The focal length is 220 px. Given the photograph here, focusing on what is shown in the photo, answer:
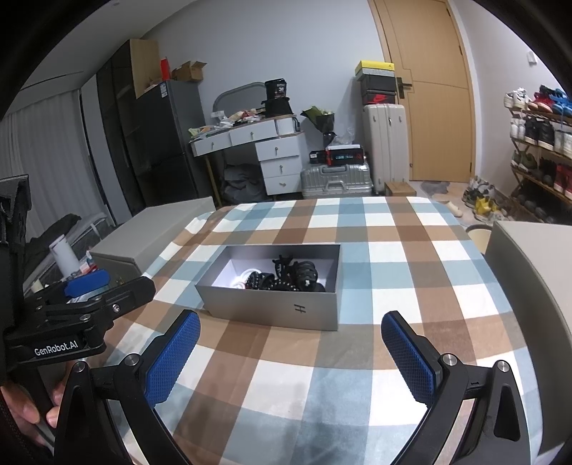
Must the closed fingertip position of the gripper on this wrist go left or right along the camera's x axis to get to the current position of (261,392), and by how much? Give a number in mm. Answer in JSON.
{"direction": "left", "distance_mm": 33}

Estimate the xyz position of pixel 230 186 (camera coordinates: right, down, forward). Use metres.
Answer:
(-0.576, -0.582, 1.970)

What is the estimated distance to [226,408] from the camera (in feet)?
0.59

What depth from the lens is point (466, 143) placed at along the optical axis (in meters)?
1.50

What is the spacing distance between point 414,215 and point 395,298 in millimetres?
275

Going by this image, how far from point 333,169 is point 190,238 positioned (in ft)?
3.58

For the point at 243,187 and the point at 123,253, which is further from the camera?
the point at 243,187

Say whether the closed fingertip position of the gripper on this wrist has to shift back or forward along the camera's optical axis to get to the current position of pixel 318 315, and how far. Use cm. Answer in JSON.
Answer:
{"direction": "forward", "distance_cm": 11.2}

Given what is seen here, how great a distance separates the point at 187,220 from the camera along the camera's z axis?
596 millimetres

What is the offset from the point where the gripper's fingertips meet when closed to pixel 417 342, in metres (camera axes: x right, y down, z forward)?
(0.051, 0.003, -0.054)

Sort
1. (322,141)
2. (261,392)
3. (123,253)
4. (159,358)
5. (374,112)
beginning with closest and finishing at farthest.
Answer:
(159,358), (261,392), (123,253), (374,112), (322,141)

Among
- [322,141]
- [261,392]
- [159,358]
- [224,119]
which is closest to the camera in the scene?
[159,358]

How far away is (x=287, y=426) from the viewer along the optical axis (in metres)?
0.16

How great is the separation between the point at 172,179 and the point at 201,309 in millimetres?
2056

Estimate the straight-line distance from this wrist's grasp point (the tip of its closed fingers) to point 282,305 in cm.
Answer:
12.0

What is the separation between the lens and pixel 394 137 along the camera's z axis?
4.285ft

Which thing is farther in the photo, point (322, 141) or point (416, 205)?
point (322, 141)

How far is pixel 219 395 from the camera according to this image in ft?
0.64

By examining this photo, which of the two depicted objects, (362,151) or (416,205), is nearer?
(416,205)

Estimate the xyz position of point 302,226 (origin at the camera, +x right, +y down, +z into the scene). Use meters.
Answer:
(0.024, -0.050, 0.499)

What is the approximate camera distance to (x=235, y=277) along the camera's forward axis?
1.213 ft

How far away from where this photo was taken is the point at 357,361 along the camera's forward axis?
0.21m

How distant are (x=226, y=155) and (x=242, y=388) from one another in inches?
91.86

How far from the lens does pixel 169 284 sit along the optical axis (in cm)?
39.1

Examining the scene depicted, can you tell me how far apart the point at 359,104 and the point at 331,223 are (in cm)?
176.7

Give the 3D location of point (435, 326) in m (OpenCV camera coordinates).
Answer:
(0.178, 0.096, 0.218)

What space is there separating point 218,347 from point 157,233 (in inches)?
16.48
